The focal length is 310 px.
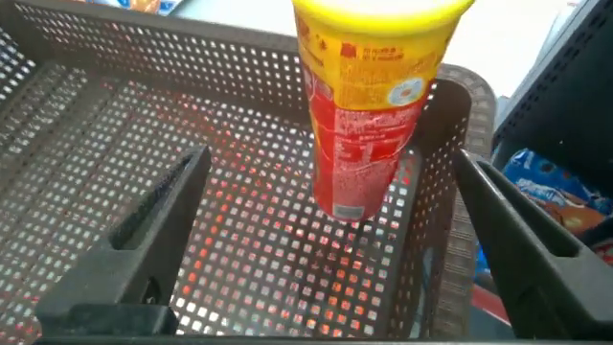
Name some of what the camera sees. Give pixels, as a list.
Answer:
- can (369, 115)

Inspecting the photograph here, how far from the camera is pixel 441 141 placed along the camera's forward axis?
0.296 m

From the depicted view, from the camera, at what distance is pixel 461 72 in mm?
256
